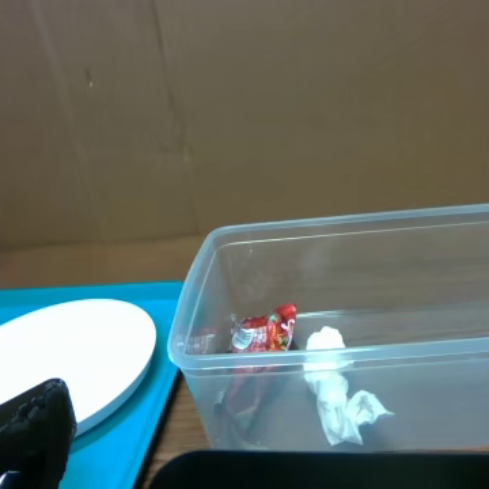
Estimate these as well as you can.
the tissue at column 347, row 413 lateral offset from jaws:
0.041 metres right
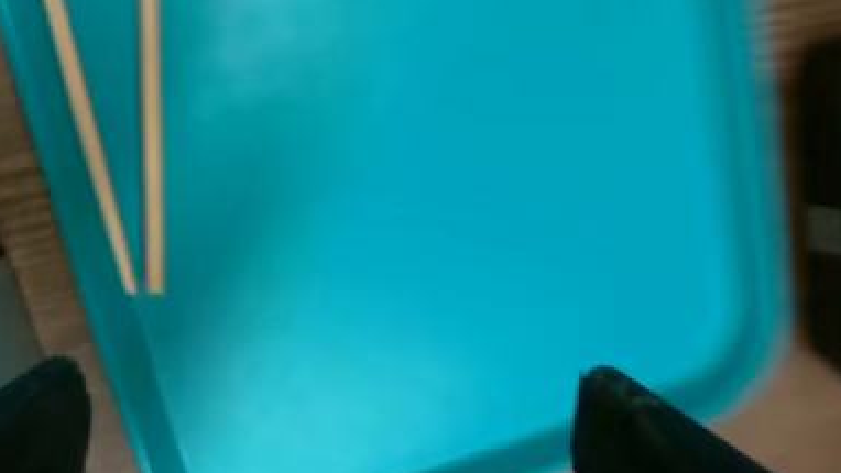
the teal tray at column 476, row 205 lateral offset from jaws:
0.063 metres right
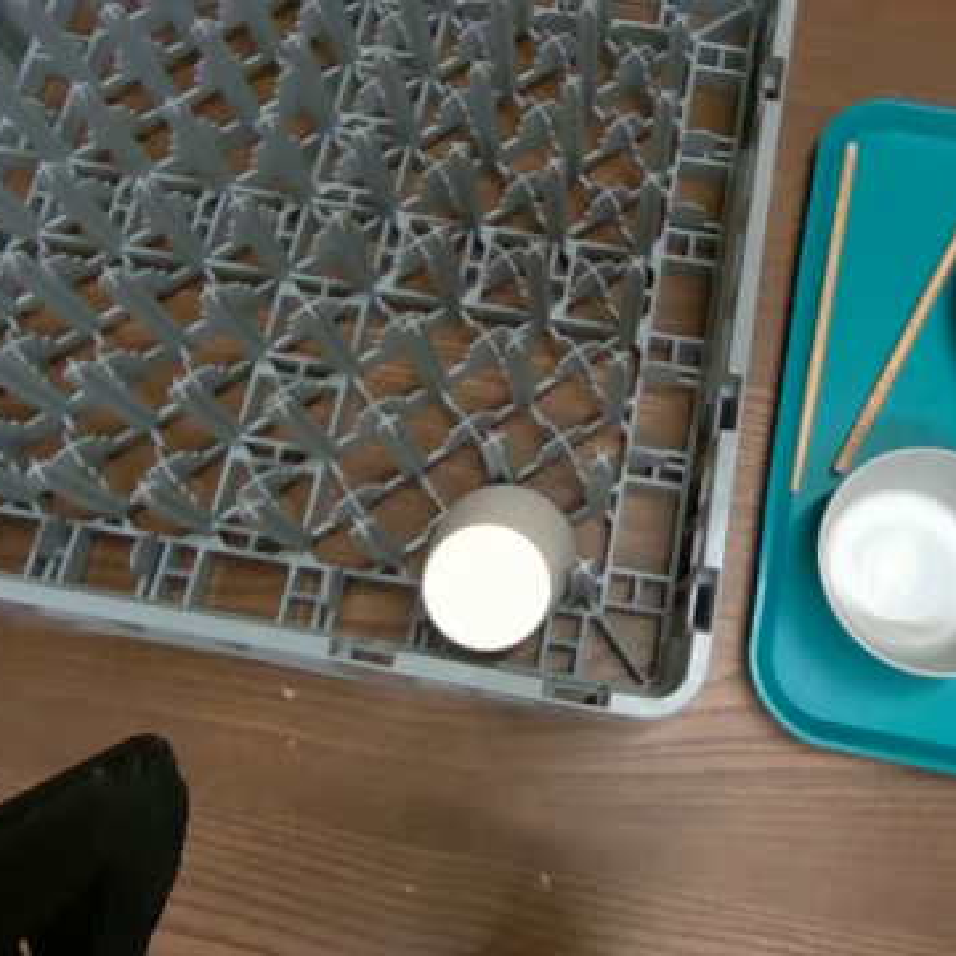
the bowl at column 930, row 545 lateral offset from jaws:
0.187 metres right
